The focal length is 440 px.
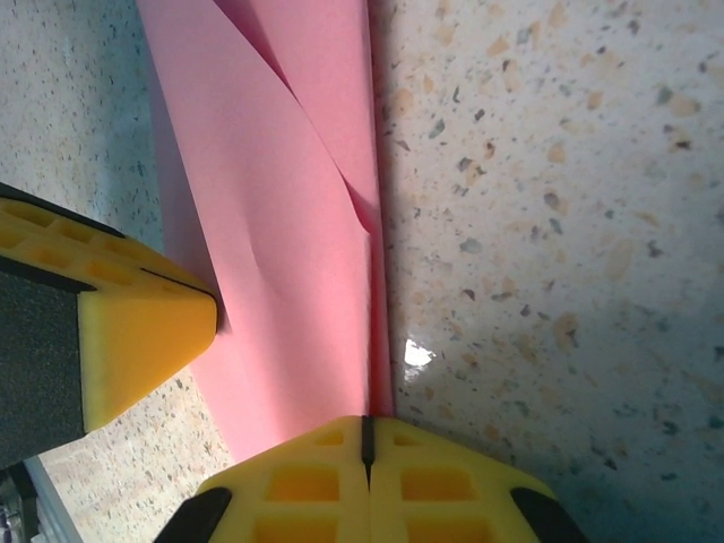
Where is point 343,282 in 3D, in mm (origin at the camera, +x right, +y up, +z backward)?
(-4, -1, -91)

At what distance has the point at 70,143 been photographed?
185 mm

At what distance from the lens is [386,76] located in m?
0.08

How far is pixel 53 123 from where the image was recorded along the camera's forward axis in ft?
0.64

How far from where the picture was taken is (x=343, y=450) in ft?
0.24

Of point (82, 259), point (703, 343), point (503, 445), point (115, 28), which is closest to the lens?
point (703, 343)

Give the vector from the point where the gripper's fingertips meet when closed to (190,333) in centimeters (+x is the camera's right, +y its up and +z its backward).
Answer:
(-4.7, 1.9, -2.4)

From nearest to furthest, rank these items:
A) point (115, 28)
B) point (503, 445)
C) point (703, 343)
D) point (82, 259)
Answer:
1. point (703, 343)
2. point (503, 445)
3. point (82, 259)
4. point (115, 28)

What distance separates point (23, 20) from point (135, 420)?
187mm

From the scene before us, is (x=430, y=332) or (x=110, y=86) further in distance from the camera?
(x=110, y=86)

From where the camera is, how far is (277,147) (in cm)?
9.7

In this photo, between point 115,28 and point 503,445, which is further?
point 115,28

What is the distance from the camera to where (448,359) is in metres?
0.08

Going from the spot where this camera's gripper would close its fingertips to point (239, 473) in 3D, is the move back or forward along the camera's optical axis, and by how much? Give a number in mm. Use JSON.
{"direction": "back", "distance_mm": 27}

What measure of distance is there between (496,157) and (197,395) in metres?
0.12

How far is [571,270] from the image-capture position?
6.5 cm

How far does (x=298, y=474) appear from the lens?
0.229 feet

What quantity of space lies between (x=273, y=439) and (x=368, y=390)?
0.04 metres

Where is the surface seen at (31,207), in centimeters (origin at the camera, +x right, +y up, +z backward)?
(-8.8, 1.8, -11.6)

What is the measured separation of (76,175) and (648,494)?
0.22 m

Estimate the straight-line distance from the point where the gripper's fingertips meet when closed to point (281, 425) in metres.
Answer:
0.03

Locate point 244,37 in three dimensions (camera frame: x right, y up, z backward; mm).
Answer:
(-27, 54, -99)

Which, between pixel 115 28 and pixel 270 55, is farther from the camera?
pixel 115 28

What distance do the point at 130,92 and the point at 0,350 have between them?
95 mm

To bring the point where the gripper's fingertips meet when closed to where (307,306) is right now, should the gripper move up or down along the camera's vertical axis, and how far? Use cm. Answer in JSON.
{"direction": "up", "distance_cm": 2.8}

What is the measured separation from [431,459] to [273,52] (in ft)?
0.28

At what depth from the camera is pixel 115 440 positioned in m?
0.21
